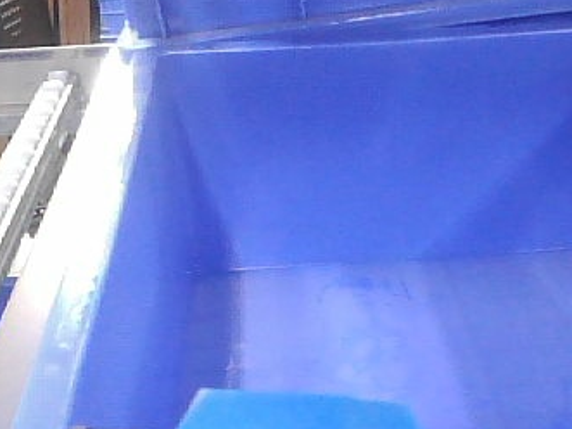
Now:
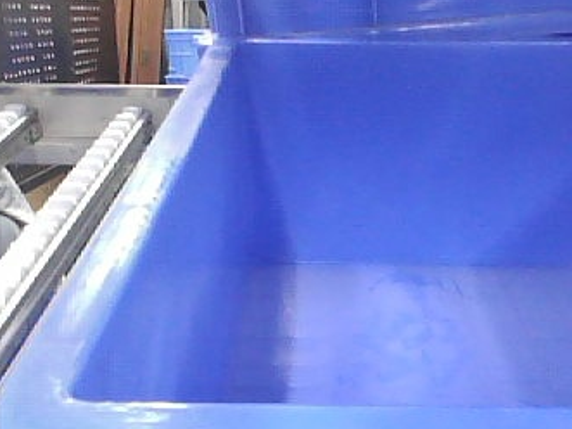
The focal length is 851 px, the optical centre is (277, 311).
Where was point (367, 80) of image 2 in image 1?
[299, 85]
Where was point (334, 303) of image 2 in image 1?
[282, 318]
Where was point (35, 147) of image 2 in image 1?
out of view
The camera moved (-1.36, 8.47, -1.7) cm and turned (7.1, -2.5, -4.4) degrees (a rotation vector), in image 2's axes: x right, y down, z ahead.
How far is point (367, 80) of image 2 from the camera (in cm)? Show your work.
In image 1: (299, 85)
Lens distortion: small
Without the rotation = (299, 85) rotated by (-7.1, 2.5, 4.4) degrees = (348, 198)
Disparity in y = 198 - 80 = 118 px
Pixels from centre = 198 - 311 = -113 px
Depth = (focal length * move down - pixels from centre * move ahead) / disparity = (851 * 8.47 - (-113) * (-1.7)) / 118 = (7207.97 - 192.1) / 118 = 7015.87 / 118 = 59.5 cm
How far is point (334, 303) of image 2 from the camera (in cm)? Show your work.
In image 1: (282, 318)
Lens distortion: small
Without the rotation = (282, 318) rotated by (-7.1, 2.5, 4.4) degrees = (315, 426)
Disparity in y = 426 - 303 = 123 px
Pixels from centre = 426 - 311 = 115 px
Depth = (focal length * move down - pixels from centre * move ahead) / disparity = (851 * 8.47 - 115 * (-1.7)) / 123 = (7207.97 - (-195.5)) / 123 = 7403.47 / 123 = 60.2 cm
